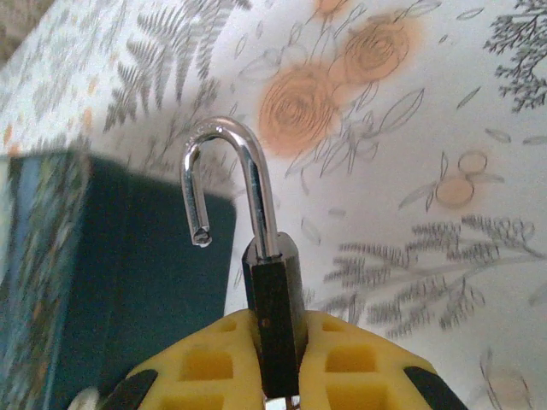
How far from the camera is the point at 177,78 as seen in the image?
208 mm

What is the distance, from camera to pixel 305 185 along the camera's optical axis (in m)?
0.145

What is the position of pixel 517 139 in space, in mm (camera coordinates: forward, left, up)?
(105, -77, 21)

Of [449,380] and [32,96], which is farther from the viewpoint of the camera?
[32,96]

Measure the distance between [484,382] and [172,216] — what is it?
121mm

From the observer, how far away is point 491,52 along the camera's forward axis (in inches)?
4.48

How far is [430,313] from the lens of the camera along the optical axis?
111 mm

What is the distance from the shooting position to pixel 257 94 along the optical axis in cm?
16.9

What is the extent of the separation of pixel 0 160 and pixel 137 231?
7.7cm

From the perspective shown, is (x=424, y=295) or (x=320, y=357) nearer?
(x=320, y=357)

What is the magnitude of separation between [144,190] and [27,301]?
0.052 metres

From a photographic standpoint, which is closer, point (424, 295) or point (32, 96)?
point (424, 295)

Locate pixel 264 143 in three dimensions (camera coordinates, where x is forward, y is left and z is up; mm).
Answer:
(161, 6, 30)

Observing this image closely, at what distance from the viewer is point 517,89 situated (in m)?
0.108

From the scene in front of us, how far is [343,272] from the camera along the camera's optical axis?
129 mm

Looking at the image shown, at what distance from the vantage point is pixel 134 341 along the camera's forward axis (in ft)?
0.382

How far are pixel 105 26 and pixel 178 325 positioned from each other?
0.262 metres

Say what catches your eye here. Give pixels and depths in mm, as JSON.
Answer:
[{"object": "black padlock", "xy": [273, 298], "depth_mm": 76}]
